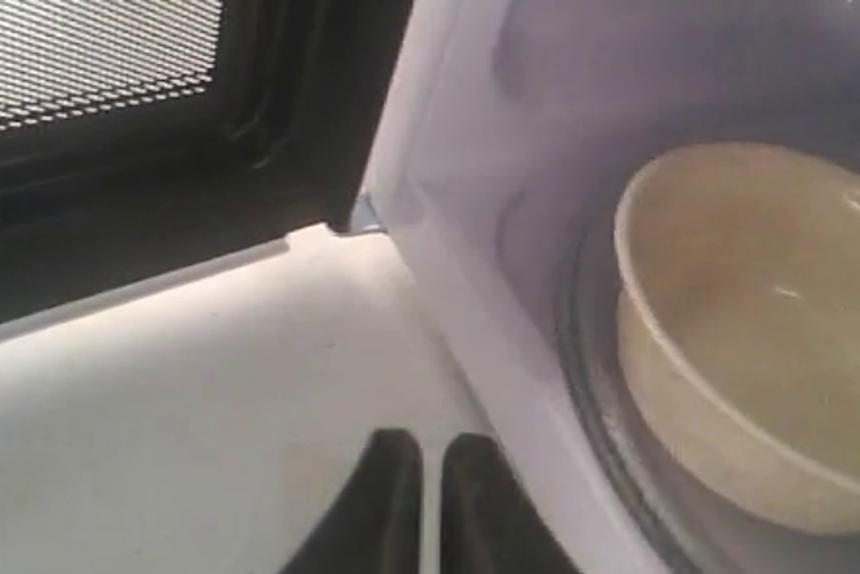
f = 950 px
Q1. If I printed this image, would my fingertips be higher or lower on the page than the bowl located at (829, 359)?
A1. lower

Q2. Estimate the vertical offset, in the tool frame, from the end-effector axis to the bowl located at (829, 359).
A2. 2.5 in down

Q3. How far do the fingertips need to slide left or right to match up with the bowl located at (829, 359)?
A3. 5.0 in right

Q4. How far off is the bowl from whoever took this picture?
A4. 11.8 in

